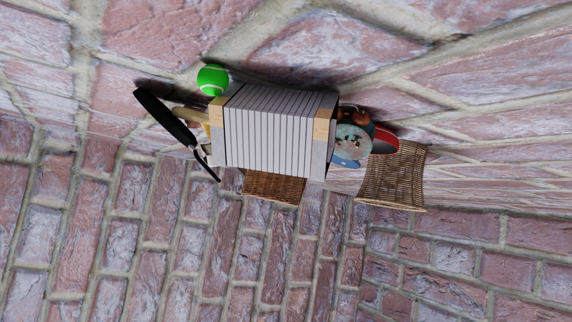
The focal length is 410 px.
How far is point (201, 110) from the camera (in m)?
1.218
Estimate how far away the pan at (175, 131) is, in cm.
113.0
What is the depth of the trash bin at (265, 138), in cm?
89.0
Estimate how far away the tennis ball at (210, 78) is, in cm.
84.4
